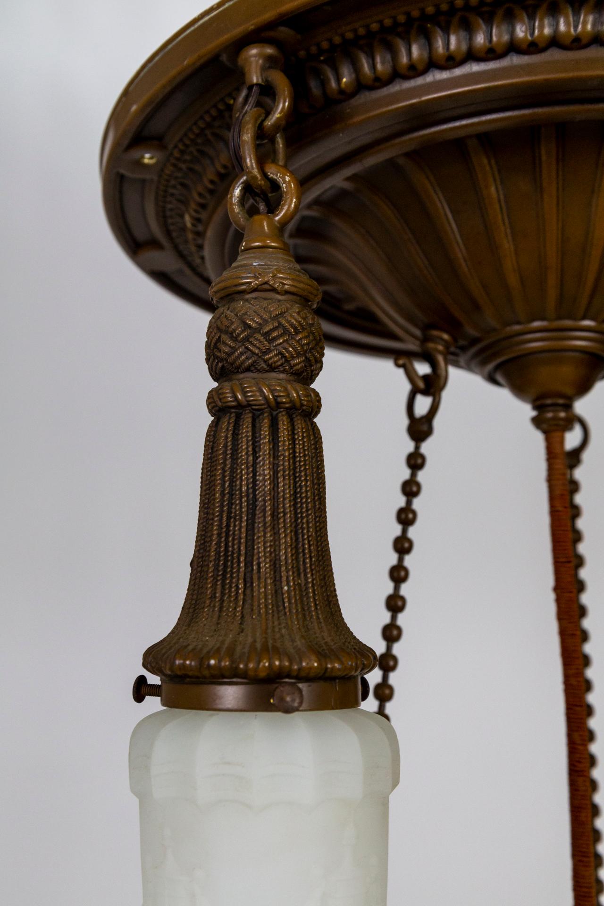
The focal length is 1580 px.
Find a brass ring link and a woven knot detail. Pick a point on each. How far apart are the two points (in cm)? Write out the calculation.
Brass ring link: pixel (285, 199), depth: about 71.0 cm
Woven knot detail: pixel (264, 338), depth: about 67.7 cm
Gap across the image: about 6.5 cm
Depth gap = 71.0 - 67.7 = 3.3 cm
Total distance = sqrt(gap across the image^2 + depth gap^2) = sqrt(6.5^2 + 3.3^2) = 7.3 cm
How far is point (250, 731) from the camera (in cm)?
64.0
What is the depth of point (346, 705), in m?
0.657
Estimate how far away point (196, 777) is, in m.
0.635
